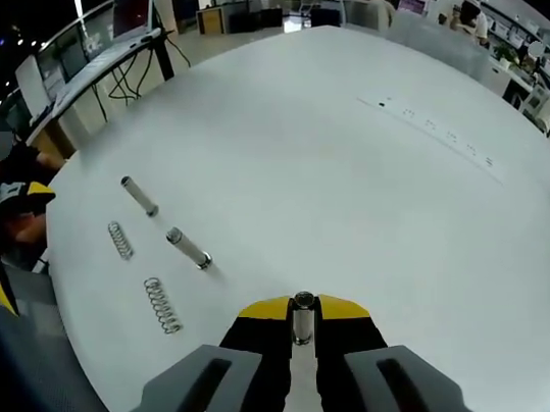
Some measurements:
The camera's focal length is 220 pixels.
<question>I'm checking: the surface at (386,60) further than 20 centimeters from the camera? Format: JSON</question>
<answer>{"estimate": true}</answer>
<question>depth of the surface at (143,197)
(in centimetres) Format: JSON</question>
<answer>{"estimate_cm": 20.0}</answer>
<question>Identify whichever of the surface at (389,68) and the surface at (377,149) lies farther from the camera. Format: JSON</question>
<answer>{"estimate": "surface at (389,68)"}</answer>
<question>Measure the surface at (377,149) to the surface at (318,233), straight line. (in centimetres) Format: JSON</question>
<answer>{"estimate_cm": 14.6}</answer>
